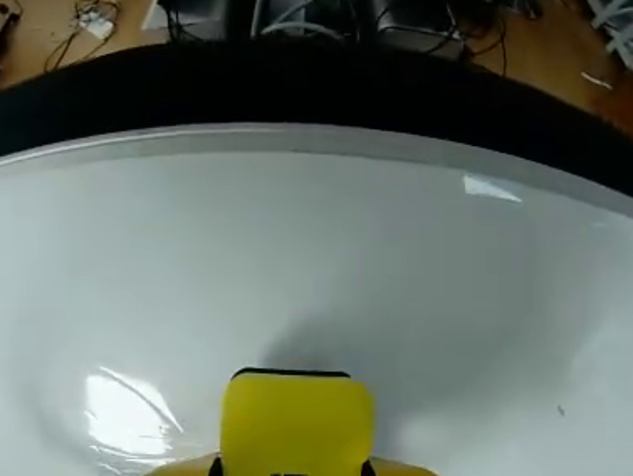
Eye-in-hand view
- distance from camera to the spot at pixel (78, 389): 13.3cm
- the spot at pixel (202, 312) depth: 14.6cm
- sensor-to-spot at pixel (407, 325) distance: 15.1cm
